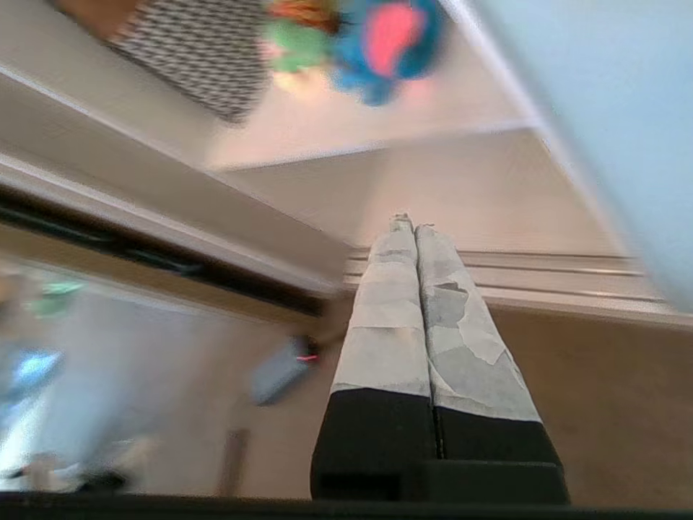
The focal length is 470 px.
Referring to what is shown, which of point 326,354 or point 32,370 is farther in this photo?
point 32,370

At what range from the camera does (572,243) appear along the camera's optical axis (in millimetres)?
853

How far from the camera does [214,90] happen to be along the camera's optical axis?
0.822 meters

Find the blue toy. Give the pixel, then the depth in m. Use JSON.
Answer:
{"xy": [383, 40], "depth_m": 0.540}

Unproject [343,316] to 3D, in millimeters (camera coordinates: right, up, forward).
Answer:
(-8, -153, 1255)

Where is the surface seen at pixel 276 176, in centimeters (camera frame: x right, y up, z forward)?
(-15.0, 17.8, 100.9)

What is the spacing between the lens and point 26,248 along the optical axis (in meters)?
0.814

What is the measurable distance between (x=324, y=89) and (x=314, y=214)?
40.1 cm

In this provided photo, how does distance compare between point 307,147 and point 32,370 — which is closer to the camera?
point 307,147

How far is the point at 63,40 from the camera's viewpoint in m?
0.747

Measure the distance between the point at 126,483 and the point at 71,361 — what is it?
89.1 centimetres

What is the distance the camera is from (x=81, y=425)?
2003 millimetres

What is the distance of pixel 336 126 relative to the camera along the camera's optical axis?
0.678 meters

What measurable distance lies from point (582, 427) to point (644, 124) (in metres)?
0.709

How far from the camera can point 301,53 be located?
0.578m

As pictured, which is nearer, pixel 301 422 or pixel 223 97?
pixel 223 97

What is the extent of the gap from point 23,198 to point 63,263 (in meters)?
0.133

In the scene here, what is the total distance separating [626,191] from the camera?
0.354 metres
